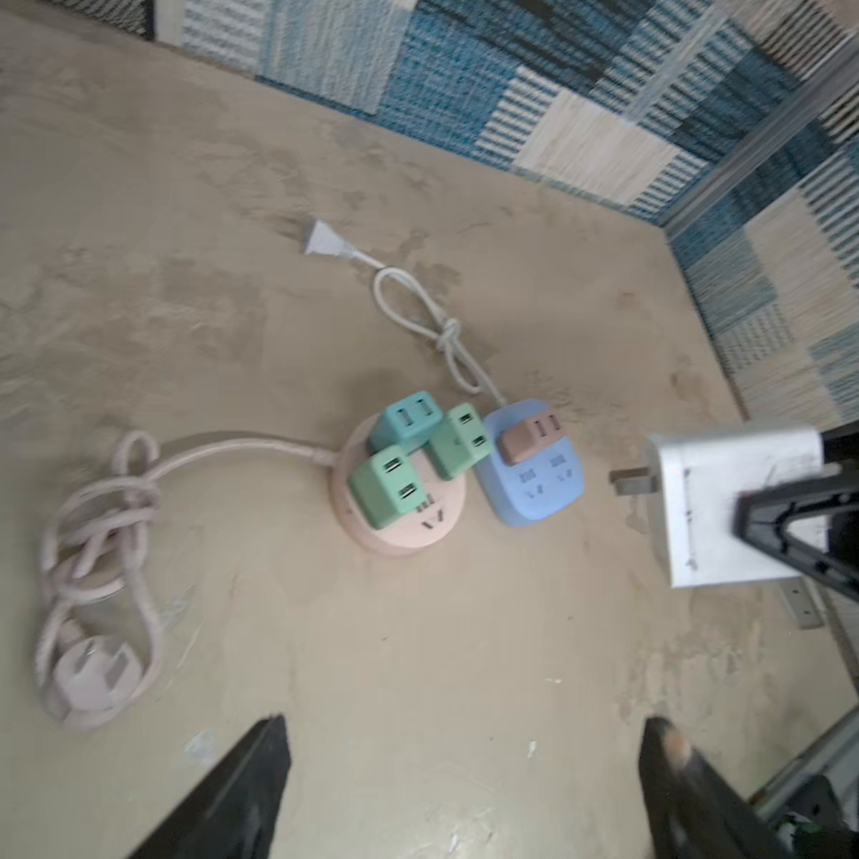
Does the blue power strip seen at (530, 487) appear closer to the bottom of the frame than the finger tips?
No
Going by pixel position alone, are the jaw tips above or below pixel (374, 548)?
Below
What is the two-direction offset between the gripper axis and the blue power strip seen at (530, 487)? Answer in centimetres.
Right by 6.0 cm / down by 15.0 cm
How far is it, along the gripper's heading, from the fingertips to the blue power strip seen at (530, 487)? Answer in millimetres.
Approx. 283 mm
